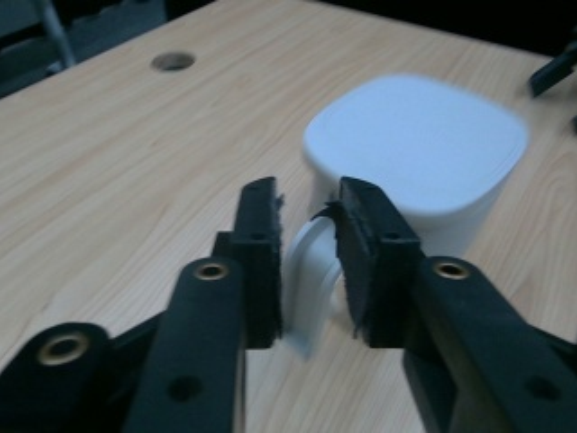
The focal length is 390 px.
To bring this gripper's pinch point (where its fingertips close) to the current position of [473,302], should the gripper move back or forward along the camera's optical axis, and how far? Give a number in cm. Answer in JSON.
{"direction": "back", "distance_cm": 4.5}

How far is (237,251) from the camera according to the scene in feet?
0.26

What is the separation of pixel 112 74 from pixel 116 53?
5.1 cm

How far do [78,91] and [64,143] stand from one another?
0.301 ft

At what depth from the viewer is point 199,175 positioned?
311 millimetres

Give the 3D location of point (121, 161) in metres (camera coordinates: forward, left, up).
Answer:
(0.323, 0.139, 0.046)

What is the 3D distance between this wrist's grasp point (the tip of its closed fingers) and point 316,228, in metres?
0.03

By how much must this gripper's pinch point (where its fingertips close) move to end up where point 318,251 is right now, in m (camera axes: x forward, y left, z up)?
(0.025, -0.002, -0.010)

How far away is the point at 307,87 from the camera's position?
405mm

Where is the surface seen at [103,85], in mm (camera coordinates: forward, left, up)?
(407, 195, 138)

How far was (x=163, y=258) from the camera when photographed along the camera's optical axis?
0.26 meters

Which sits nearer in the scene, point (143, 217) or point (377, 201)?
point (377, 201)

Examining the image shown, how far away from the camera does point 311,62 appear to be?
442 mm

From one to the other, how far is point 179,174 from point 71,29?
2.20 metres

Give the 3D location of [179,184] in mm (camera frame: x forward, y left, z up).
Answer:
(304, 85, 25)

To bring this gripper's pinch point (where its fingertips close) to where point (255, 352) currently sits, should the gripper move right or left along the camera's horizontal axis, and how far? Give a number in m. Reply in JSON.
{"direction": "left", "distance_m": 0.026}

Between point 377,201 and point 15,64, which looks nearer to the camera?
point 377,201

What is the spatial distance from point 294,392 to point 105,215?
0.18 m

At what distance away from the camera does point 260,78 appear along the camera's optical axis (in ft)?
1.36

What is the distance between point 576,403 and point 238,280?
0.169 feet

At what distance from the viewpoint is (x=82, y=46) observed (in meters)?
1.89

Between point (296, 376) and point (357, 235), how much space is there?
0.454ft

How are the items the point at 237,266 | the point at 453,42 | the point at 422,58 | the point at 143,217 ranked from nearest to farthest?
the point at 237,266
the point at 143,217
the point at 422,58
the point at 453,42

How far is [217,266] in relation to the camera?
0.251ft

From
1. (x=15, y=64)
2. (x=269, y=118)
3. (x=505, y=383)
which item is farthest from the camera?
(x=15, y=64)

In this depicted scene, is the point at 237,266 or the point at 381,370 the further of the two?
the point at 381,370

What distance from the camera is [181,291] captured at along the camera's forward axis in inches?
2.72
